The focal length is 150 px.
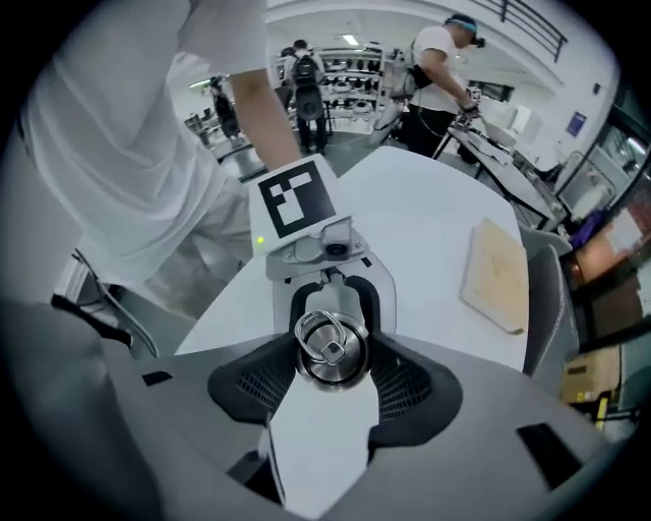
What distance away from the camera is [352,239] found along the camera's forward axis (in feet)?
0.456

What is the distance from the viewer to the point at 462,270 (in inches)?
10.00

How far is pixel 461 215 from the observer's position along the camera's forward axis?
32.9cm

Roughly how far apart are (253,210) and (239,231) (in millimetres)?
365

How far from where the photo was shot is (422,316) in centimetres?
21.9

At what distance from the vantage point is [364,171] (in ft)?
1.419

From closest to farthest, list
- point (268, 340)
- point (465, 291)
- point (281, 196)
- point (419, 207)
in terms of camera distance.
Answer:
point (268, 340) → point (281, 196) → point (465, 291) → point (419, 207)

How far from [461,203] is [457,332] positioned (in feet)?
1.196

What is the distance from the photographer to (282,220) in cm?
11.6

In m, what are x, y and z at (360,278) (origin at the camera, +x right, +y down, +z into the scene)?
(0.027, 0.019, 0.145)

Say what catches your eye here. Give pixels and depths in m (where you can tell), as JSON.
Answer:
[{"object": "white table", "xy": [438, 234], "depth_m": 0.299}, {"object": "steel lid", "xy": [330, 351], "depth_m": 0.088}, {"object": "beige notebook", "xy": [498, 275]}]

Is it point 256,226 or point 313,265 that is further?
point 313,265

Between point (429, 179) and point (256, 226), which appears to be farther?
point (429, 179)

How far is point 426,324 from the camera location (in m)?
0.212

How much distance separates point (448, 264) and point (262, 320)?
0.358 metres

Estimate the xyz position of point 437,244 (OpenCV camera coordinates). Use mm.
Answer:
(222, -30, 286)

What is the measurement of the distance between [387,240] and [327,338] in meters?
0.246

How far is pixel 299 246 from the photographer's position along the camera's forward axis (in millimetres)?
134
